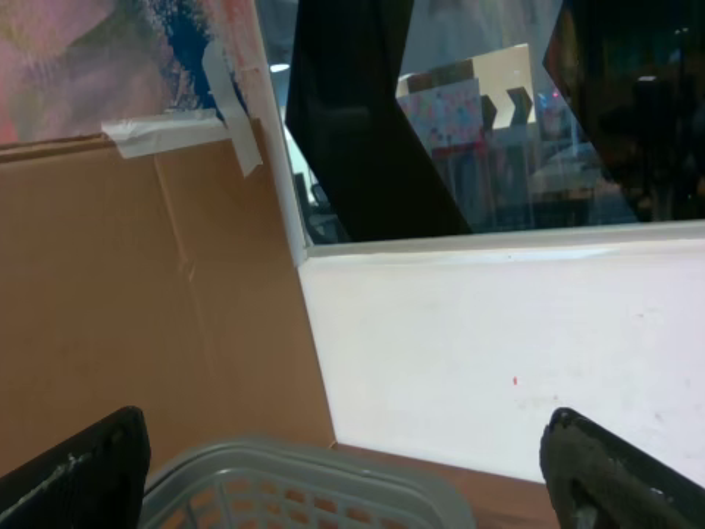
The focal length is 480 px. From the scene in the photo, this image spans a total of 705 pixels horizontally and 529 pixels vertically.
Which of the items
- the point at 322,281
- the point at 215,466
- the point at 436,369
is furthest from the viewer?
the point at 322,281

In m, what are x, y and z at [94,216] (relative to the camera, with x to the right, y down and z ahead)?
(-0.291, -0.054, 0.529)

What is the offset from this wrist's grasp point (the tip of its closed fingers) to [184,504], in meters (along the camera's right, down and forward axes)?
(-0.159, 0.197, 0.356)

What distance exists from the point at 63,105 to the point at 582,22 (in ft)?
1.99

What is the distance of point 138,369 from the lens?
56.8cm

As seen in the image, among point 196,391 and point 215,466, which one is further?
point 196,391

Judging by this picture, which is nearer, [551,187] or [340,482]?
[340,482]

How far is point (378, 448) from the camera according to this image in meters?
0.88

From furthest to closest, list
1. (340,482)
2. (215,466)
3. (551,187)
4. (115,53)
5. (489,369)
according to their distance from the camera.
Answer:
1. (489,369)
2. (551,187)
3. (115,53)
4. (215,466)
5. (340,482)

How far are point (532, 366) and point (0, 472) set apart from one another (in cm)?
64.2

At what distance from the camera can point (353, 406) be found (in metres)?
0.89

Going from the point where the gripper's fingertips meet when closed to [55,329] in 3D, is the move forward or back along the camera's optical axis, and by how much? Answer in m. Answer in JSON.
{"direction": "forward", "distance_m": 0.393}

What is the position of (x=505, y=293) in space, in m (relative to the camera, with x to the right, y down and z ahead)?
(0.215, 0.040, 0.675)

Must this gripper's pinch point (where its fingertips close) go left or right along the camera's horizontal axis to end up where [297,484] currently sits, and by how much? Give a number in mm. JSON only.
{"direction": "left", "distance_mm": 48}

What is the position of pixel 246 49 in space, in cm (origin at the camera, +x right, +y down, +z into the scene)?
(-17.0, -34.4, 75.6)

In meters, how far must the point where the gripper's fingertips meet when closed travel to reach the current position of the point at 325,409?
0.84

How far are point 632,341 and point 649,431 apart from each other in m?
0.13

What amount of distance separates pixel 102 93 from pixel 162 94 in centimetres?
8.5

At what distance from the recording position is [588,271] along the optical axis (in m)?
0.61

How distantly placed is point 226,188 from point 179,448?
36.6 centimetres

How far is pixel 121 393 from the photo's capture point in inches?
21.60

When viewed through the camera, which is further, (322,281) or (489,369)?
(322,281)

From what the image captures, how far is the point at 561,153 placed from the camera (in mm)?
630

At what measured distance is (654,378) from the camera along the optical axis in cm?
60.9

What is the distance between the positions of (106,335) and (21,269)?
0.12 m

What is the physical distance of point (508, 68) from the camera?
0.63 metres

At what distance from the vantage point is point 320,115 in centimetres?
79.1
